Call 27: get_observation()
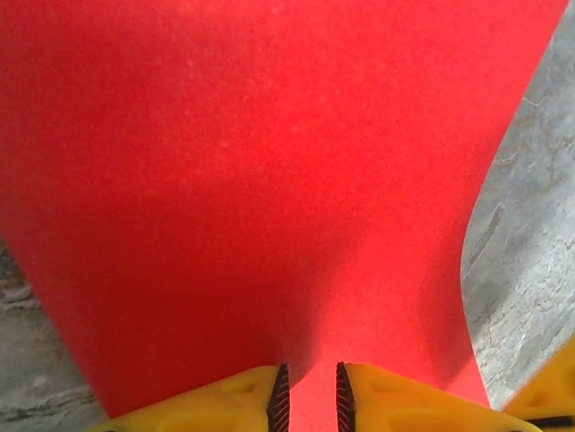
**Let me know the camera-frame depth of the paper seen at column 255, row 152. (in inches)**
3.0 in

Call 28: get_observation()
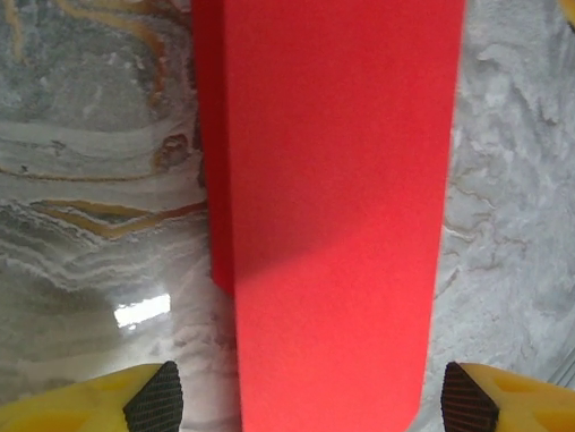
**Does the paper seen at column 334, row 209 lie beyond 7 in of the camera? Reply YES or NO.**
NO

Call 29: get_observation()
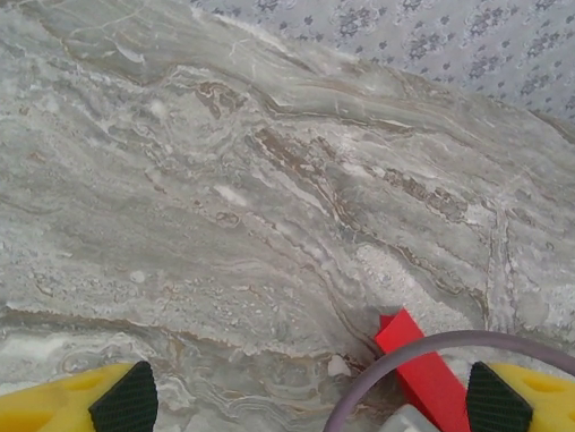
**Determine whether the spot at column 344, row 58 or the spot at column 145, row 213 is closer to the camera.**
the spot at column 145, row 213

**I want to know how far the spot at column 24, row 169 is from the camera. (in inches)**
13.9 in

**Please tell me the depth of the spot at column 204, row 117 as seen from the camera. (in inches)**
17.7 in

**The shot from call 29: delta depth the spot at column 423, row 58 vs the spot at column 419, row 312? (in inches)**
8.1 in

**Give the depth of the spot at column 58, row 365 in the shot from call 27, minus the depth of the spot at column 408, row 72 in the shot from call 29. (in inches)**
-22.8 in

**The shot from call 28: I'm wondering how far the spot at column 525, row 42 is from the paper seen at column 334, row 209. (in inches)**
6.0 in

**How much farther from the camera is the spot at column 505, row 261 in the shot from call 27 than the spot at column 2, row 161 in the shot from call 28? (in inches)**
3.3 in

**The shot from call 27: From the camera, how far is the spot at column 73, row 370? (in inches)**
2.6 in

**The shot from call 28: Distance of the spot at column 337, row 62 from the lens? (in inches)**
4.1 in

